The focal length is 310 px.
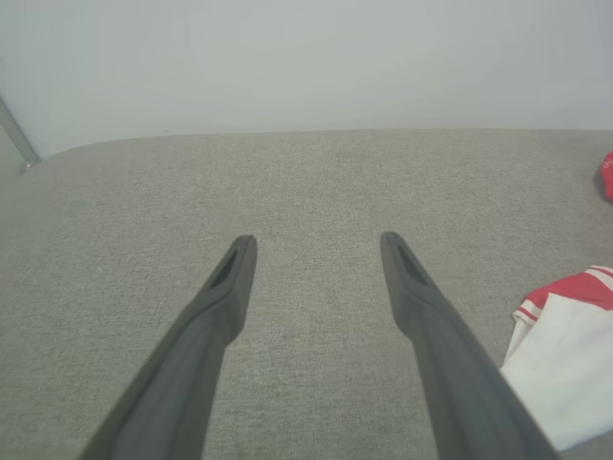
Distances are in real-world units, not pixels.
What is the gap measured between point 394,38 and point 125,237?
50.5 centimetres

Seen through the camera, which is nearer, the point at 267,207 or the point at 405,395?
the point at 405,395

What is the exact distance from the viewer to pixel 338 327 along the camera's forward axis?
8.35 inches

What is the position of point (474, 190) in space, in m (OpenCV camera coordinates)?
(0.174, -0.042, 0.312)

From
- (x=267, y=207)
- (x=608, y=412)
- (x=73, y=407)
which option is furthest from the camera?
(x=267, y=207)

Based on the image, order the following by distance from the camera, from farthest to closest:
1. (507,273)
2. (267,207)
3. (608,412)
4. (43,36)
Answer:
(43,36) > (267,207) > (507,273) > (608,412)

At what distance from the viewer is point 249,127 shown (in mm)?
619

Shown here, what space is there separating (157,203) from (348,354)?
0.236 m

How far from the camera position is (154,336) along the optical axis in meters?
0.217

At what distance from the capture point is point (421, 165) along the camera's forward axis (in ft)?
1.163

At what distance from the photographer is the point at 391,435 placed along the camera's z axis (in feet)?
0.560

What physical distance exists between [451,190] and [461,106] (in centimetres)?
37.4

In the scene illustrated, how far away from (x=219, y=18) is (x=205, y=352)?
1.881 ft

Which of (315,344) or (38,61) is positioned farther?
(38,61)

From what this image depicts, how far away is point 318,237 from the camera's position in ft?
0.890

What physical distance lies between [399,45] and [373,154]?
0.899 feet

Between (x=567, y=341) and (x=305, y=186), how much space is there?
0.248 m

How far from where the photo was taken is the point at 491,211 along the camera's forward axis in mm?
286

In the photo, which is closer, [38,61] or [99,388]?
[99,388]

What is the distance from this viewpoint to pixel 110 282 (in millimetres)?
250

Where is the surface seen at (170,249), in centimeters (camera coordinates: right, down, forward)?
(-11.3, 1.6, 27.2)

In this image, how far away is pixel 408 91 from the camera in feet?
1.863

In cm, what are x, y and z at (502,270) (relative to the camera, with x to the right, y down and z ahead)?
(15.5, 3.2, 23.6)
